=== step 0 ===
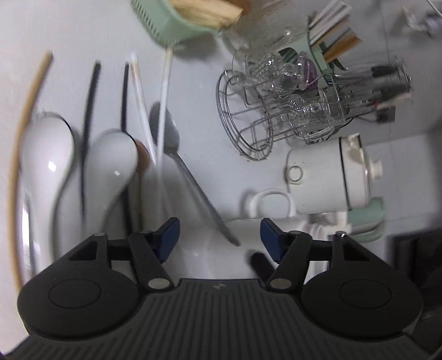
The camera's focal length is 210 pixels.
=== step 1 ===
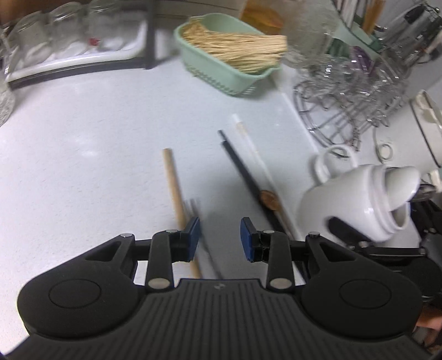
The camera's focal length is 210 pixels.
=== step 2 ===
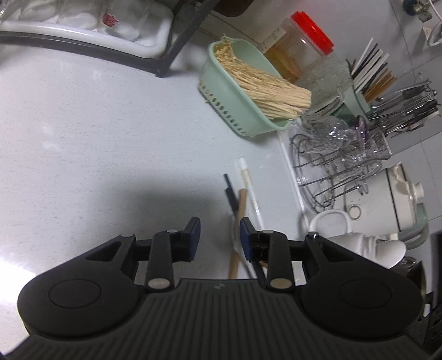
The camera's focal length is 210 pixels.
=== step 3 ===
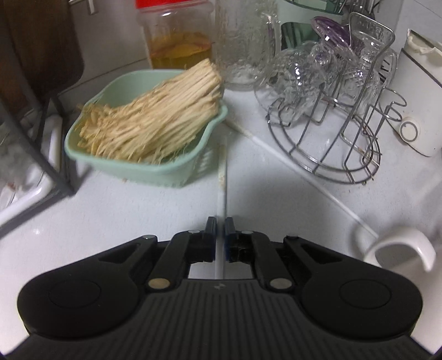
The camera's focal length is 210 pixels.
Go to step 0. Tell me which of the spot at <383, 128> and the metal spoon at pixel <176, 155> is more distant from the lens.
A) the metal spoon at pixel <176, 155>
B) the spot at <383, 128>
B

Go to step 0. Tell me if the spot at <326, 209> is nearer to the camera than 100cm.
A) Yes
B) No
A

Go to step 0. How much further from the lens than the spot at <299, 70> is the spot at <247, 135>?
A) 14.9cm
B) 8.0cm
B

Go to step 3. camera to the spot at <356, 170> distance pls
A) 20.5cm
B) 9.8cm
A

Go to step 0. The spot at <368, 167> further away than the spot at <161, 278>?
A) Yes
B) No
A

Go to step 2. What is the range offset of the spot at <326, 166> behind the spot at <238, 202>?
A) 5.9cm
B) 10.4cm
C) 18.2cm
C

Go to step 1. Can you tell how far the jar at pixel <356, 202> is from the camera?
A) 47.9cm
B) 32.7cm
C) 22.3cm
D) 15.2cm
D

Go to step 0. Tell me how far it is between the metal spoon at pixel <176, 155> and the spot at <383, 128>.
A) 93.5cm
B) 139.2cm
A

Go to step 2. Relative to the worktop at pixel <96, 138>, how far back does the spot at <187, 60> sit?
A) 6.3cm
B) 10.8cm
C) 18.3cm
B

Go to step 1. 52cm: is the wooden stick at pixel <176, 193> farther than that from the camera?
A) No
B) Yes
A

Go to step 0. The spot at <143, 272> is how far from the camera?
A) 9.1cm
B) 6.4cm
B

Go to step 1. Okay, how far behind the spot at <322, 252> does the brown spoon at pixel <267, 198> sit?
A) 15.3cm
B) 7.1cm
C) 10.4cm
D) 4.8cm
A

